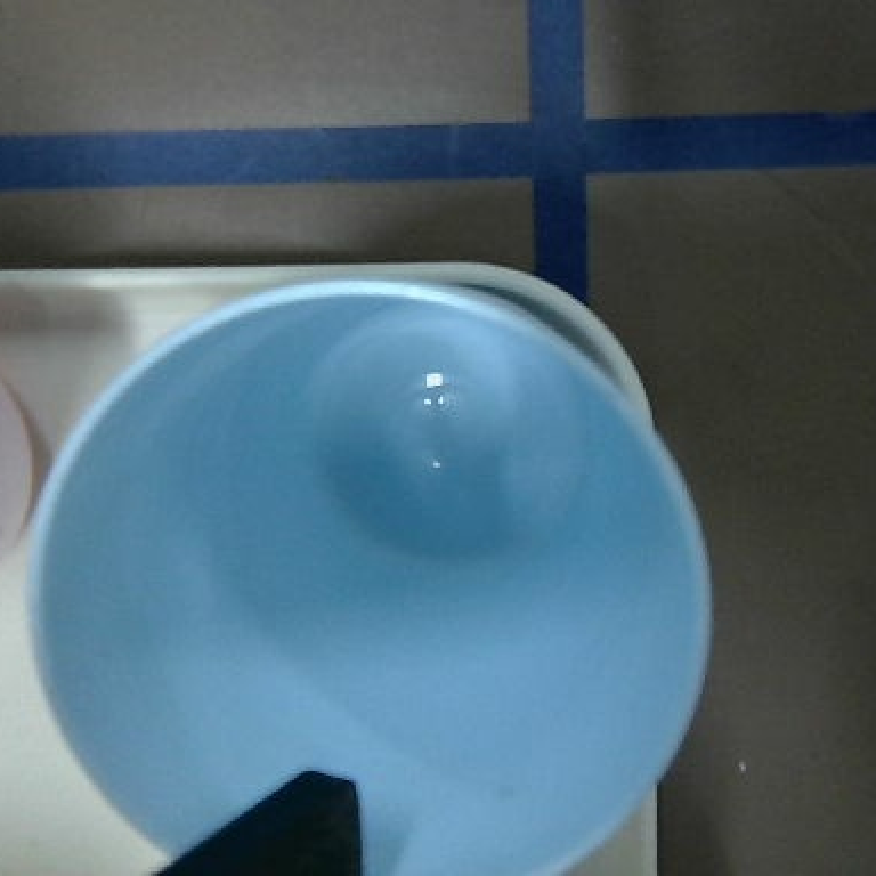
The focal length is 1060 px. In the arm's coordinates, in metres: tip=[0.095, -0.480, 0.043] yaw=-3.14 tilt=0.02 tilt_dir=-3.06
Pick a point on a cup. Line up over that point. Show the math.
Cup: at (368, 539)
Where the gripper would land: (634, 596)
Gap right in the picture ≈ -0.050 m
Gap up in the picture ≈ 0.016 m
Picture right, in the arm's axes = (cos(yaw), sin(yaw)) = (cos(-3.14), sin(-3.14)) = (-1.000, -0.002)
Picture up, in the arm's axes = (-sin(yaw), cos(yaw)) = (0.002, -1.000)
Move = gap right * picture right + gap up * picture up = -0.050 * (-1.000, -0.002) + 0.016 * (0.002, -1.000) = (0.050, -0.016) m
Goal = tip + move = (0.095, -0.480) + (0.050, -0.016) = (0.145, -0.496) m
Length of the move = sqrt(0.050^2 + (-0.016)^2) = 0.052 m
Lined up to begin with (within 0.02 m)? 0.052 >= 0.02, so no
